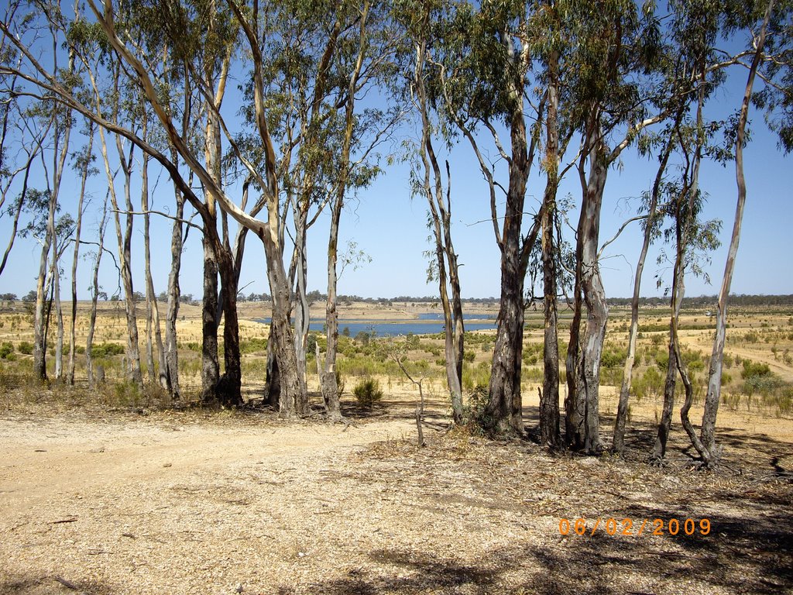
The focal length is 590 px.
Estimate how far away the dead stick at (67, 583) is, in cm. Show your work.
Endpoints: (53, 577), (77, 589)
Real size ≈ 18.9 cm
Size in the image = sqrt((77 - 53)^2 + (589 - 577)^2) = 27 px
Distance from the camera = focal length * real size / size in the image = 590 * 18.9 / 27 = 413.0 cm
